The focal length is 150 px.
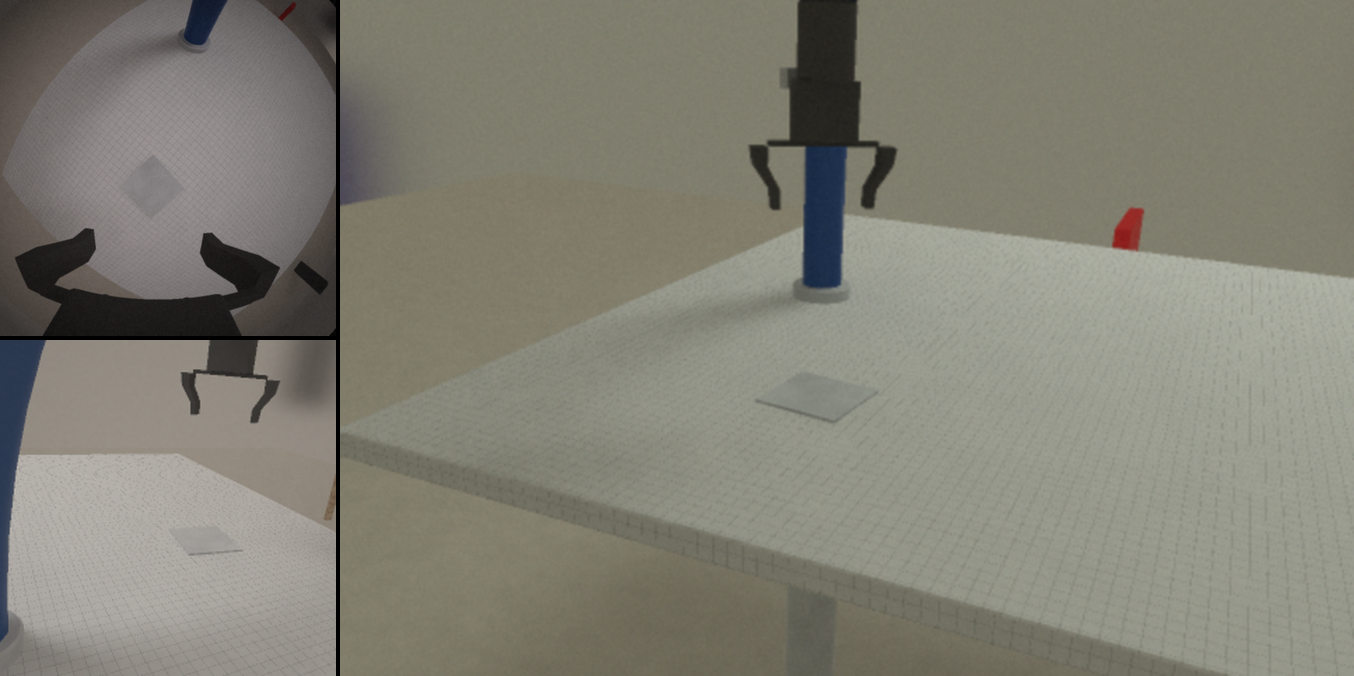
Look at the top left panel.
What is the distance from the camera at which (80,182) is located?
313 millimetres

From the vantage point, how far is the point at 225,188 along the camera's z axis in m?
0.35

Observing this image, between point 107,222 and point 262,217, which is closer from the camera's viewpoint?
point 107,222

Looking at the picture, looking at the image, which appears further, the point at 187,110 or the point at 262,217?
the point at 262,217

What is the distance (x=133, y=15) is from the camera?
0.936ft

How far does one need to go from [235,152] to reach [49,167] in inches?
18.16

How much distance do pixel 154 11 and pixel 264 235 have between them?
75.7 centimetres

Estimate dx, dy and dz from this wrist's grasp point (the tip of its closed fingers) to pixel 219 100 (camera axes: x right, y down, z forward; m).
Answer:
(0.144, -0.224, 0.216)

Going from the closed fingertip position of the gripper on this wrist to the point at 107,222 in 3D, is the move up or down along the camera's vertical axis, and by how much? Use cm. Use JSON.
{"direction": "down", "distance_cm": 6.6}

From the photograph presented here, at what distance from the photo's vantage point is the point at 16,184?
0.29m

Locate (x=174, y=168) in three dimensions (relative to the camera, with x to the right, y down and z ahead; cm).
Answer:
(1.4, 0.1, 33.3)

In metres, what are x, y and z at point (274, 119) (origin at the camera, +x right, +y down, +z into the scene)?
(0.307, -0.135, 0.352)

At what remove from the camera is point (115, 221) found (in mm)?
329

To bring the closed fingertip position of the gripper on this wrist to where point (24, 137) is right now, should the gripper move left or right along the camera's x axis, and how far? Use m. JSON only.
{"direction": "left", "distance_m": 0.380}

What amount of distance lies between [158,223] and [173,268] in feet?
0.49

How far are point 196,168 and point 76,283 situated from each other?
1.85m

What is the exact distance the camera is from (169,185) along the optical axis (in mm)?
331

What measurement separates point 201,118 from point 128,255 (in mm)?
380

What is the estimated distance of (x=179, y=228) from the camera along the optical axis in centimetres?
34.6

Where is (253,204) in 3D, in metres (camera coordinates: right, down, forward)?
(0.234, 0.095, 0.364)

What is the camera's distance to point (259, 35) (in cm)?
33.0

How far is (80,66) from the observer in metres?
0.29

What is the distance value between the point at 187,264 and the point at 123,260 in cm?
17.1

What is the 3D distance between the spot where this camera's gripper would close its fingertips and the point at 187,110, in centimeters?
29.0
